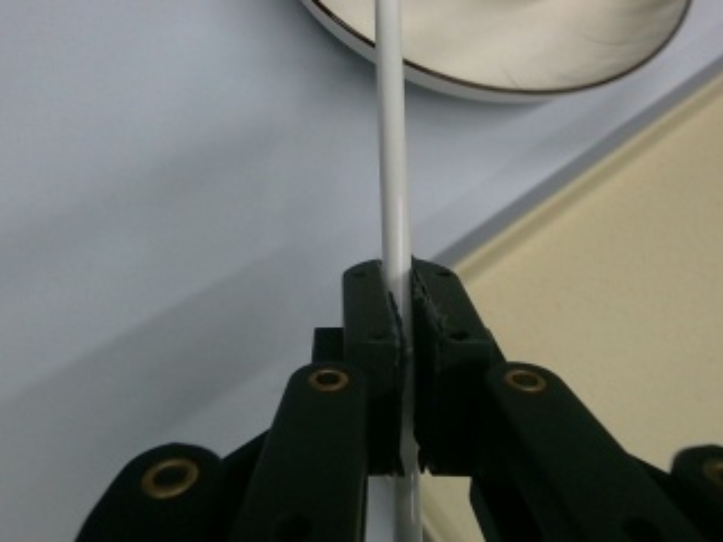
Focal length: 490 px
farthest of the point at <163, 93> and the thin white stick @ <394, 136> = point at <163, 93>
viewer distance to the point at <96, 283> (metres) = 0.16
lens-to-point at <229, 242> distance (metres) = 0.17
measured depth of the point at <690, 251> (metres) = 0.20
